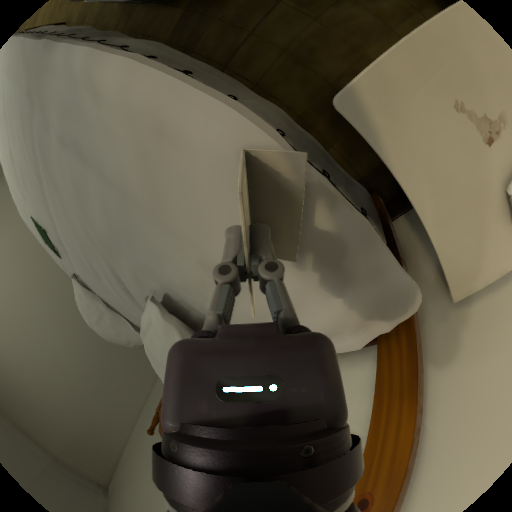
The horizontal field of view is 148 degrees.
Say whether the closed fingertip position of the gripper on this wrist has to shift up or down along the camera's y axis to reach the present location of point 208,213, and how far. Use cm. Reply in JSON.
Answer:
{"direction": "up", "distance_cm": 3.9}

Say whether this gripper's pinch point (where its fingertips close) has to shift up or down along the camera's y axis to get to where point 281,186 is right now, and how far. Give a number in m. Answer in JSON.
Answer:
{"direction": "up", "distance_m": 0.041}

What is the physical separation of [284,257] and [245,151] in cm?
9.7

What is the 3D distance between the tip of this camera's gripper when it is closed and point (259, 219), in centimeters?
4.3

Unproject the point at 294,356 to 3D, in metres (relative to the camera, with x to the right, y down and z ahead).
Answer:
(0.011, 0.030, 0.052)

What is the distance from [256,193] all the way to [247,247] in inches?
2.53

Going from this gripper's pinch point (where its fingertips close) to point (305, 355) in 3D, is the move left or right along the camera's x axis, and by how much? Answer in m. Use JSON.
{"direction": "right", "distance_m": 0.019}

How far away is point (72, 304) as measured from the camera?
5.366ft

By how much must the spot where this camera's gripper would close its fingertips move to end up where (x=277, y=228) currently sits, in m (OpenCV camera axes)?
(0.022, -0.015, 0.037)

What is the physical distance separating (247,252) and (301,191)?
0.213 ft

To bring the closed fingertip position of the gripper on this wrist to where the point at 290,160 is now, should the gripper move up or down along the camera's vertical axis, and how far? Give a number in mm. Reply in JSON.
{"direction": "up", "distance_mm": 54}

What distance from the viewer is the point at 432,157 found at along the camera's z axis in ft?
0.416

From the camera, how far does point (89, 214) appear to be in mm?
292

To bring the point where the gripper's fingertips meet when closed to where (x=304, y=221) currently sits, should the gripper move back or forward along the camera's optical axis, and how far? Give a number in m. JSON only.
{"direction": "forward", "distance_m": 0.059}

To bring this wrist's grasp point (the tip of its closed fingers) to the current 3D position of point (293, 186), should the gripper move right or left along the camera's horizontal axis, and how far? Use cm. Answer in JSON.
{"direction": "right", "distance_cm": 3.0}

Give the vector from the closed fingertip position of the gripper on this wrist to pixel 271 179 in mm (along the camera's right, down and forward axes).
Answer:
(15, -46, 9)

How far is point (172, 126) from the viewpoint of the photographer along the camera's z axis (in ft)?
0.464

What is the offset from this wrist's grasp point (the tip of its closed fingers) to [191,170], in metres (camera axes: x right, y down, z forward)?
(-0.057, -0.076, 0.052)

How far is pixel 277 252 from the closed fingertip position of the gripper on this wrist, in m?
0.060

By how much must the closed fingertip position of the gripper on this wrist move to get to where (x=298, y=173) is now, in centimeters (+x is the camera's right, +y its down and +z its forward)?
(3.2, -4.7, 0.0)
